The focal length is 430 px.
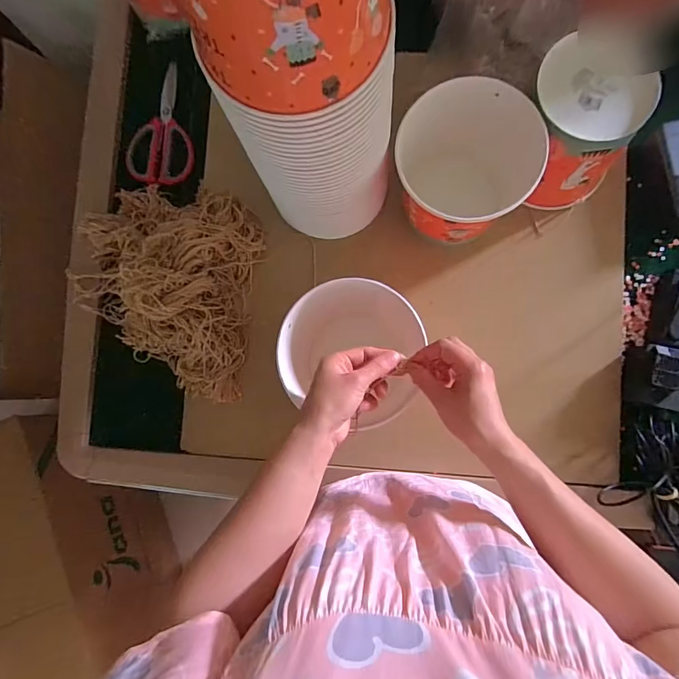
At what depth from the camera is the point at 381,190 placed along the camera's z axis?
58.8 cm

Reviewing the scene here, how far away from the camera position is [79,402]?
62.3 cm

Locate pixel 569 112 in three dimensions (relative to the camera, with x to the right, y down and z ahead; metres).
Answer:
(0.256, -0.251, 0.486)

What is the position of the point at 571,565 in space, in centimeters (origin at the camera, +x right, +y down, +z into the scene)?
(19.7, 19.2, 35.2)

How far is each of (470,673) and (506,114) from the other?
55.1cm

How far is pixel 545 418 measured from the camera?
0.582 meters

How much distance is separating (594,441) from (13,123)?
124.0 centimetres

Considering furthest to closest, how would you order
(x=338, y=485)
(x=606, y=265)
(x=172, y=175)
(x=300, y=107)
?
(x=172, y=175) > (x=606, y=265) > (x=338, y=485) > (x=300, y=107)

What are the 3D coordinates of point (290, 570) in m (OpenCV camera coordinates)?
(-0.038, 0.180, 0.325)

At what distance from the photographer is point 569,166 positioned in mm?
518

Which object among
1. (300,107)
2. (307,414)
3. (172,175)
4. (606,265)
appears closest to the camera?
(300,107)

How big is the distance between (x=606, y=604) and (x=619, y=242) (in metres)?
0.468

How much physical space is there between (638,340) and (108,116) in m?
0.824

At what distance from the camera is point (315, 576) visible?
30.3cm

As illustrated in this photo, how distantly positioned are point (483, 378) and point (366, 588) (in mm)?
208

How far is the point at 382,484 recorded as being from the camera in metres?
0.507

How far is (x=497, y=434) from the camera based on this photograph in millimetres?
382

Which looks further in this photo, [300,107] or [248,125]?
[248,125]

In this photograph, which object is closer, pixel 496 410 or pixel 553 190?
pixel 496 410

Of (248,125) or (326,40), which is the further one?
(248,125)

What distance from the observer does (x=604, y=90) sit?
491 millimetres

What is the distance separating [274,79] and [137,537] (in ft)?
3.840

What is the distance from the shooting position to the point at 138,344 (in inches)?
24.11
